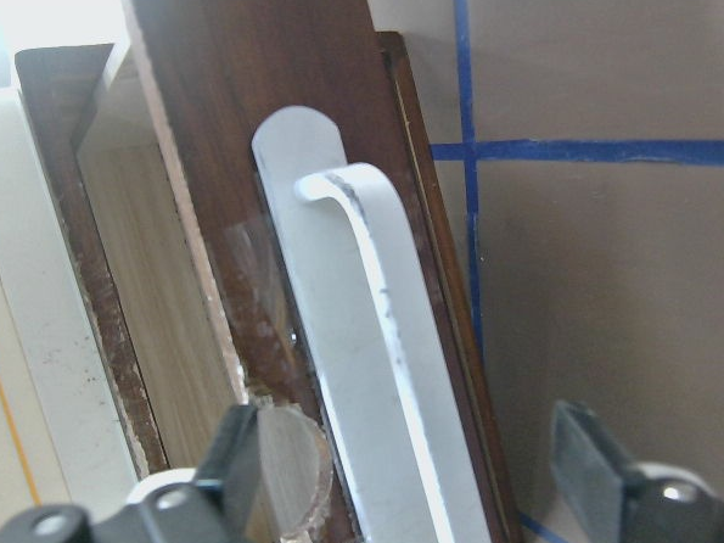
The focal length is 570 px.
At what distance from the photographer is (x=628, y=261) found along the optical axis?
0.850 ft

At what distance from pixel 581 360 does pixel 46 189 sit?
0.877ft

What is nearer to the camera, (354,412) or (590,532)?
(590,532)

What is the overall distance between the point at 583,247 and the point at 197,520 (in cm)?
23.3

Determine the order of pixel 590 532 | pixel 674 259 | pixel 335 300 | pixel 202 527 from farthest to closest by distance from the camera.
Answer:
pixel 674 259 > pixel 335 300 > pixel 590 532 > pixel 202 527

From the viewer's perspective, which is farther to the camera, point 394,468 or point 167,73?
point 394,468

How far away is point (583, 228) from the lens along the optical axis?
0.274m

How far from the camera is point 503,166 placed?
30.3 centimetres

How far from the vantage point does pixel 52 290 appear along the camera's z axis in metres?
0.241

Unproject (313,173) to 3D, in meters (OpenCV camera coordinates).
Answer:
(-0.013, -0.027, 0.158)

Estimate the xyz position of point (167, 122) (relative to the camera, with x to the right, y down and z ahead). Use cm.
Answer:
(-5.1, -3.9, 15.0)

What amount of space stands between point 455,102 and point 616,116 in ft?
0.319

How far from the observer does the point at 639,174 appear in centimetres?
24.3

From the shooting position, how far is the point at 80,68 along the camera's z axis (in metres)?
0.247

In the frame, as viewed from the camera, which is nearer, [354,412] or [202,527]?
[202,527]

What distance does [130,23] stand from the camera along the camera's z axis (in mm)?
149

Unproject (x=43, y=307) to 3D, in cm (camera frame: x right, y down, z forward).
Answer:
(-13.4, 1.5, 23.9)

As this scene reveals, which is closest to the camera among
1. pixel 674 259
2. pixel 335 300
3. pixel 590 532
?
pixel 590 532

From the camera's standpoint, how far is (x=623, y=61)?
23.6 centimetres

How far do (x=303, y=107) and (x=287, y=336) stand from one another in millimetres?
66

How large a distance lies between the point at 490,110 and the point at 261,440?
212 mm

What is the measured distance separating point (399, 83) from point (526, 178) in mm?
97

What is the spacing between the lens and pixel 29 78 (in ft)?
0.779
